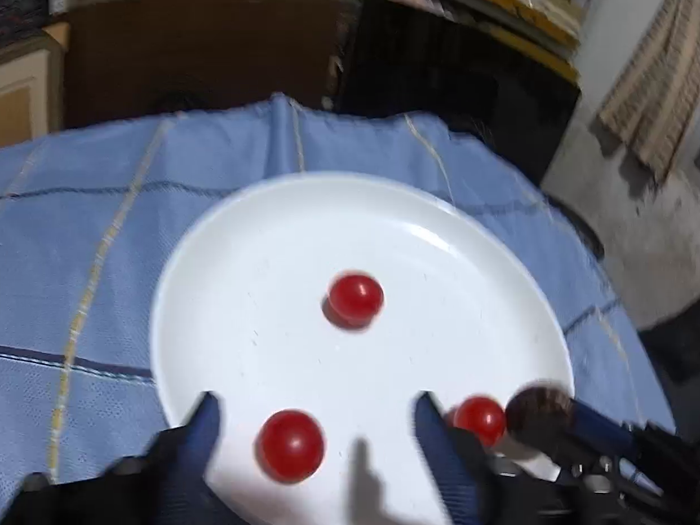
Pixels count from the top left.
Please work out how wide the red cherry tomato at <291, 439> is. The red cherry tomato at <291, 439> is approximately 29 mm in width.
